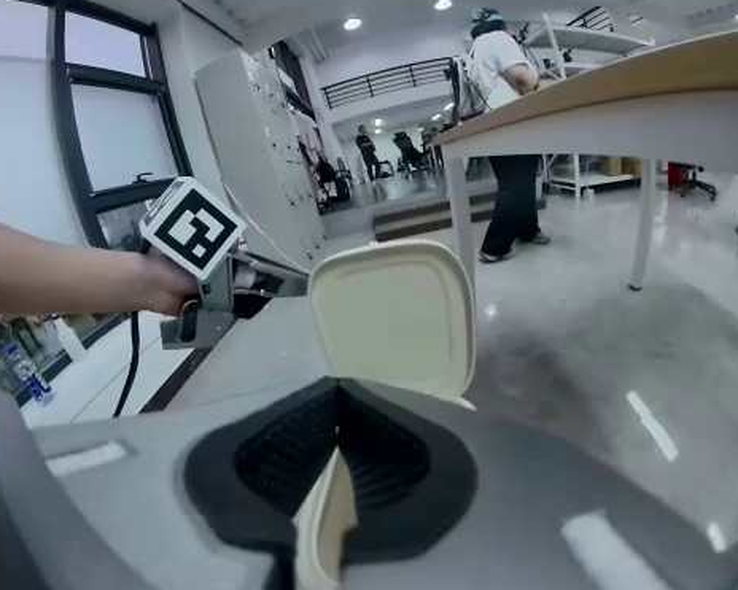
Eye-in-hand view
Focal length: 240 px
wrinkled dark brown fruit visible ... nope
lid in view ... yep
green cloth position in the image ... green cloth not visible
